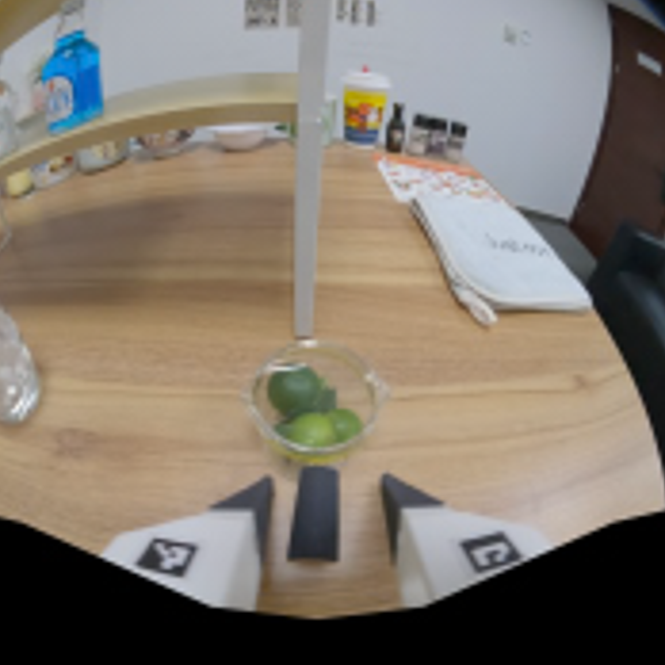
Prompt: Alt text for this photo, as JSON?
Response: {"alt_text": "A gripper facing a clear bowl of green limes on a wooden table, with bottles and a white cloth item behind"}

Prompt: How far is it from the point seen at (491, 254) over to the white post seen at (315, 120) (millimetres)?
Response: 248 mm.

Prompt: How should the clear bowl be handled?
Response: Gently, keeping it level

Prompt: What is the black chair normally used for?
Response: Sitting on

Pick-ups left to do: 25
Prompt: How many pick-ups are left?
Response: There are 25 pick-ups left to do.

